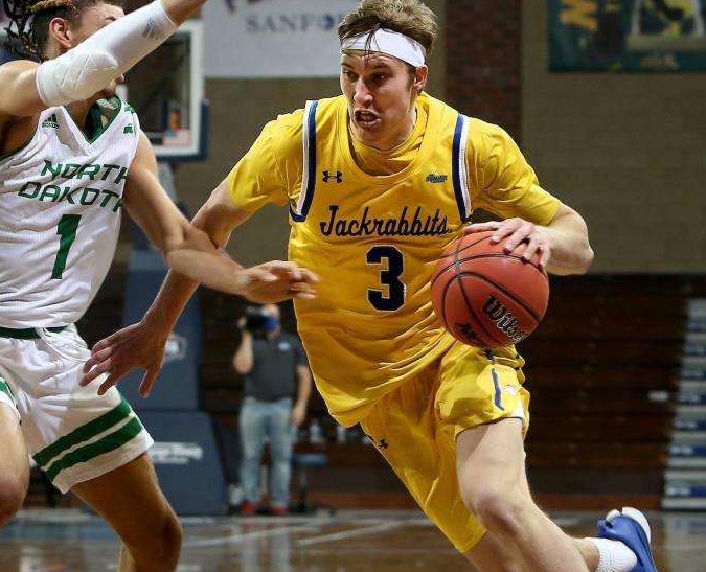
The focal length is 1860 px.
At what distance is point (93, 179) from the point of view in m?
4.93

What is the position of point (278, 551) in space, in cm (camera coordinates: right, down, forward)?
(-49, 175, 1216)

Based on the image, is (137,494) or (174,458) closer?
(137,494)

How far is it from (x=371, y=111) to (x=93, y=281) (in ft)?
2.98

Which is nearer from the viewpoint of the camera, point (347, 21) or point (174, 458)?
point (347, 21)

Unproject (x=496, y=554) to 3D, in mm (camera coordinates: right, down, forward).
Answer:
(387, 727, 5027)

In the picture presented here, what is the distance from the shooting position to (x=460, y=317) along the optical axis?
4573 millimetres

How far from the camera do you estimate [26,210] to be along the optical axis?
487 cm

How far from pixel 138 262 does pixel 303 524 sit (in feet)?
8.63

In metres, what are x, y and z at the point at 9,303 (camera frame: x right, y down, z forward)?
(-0.90, 0.05, 4.84)

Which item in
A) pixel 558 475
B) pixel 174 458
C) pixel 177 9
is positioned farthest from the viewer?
pixel 558 475

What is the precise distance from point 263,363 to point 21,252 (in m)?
11.3

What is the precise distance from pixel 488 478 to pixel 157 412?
1116 cm

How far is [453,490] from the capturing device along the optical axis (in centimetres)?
491

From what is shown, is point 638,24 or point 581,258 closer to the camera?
point 581,258

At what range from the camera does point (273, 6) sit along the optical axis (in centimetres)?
2287

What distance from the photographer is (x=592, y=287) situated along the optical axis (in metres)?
22.9

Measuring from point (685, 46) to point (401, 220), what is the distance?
18458 mm

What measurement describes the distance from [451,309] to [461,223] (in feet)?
1.45

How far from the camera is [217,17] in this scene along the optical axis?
22.9 meters

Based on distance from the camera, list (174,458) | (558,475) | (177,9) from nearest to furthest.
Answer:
(177,9) → (174,458) → (558,475)

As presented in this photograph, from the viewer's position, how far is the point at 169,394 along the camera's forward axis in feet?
50.7

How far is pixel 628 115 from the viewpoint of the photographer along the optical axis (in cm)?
2298
